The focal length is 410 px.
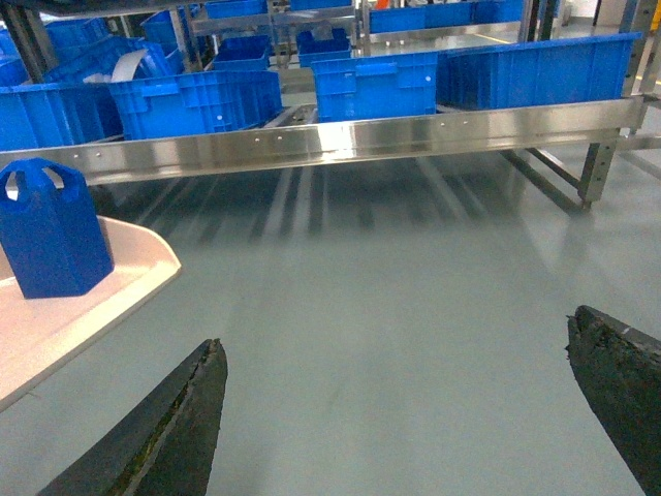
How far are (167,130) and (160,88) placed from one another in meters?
0.11

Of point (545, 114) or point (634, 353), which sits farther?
point (545, 114)

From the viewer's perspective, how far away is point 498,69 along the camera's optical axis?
1049 mm

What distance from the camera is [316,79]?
37.86 inches

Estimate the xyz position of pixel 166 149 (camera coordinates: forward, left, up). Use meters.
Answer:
(1.103, 0.462, 0.287)

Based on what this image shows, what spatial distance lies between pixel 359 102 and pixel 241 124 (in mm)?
336

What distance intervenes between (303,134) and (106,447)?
1082 millimetres

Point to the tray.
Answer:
(61, 326)

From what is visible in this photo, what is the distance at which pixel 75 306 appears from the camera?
297 millimetres

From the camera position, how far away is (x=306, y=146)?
110.5cm

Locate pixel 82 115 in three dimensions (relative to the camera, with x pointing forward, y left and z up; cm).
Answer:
(104.5, 65.6, 36.0)

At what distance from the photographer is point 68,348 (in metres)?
0.25

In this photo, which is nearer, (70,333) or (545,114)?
(70,333)

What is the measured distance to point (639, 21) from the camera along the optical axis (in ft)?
3.33

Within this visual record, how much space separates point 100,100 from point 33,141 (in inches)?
7.80

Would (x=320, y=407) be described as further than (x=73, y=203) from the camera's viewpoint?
Yes

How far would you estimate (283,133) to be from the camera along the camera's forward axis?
1016 mm

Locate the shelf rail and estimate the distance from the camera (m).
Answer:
[362, 134], 1.098 m

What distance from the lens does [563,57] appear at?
1034mm
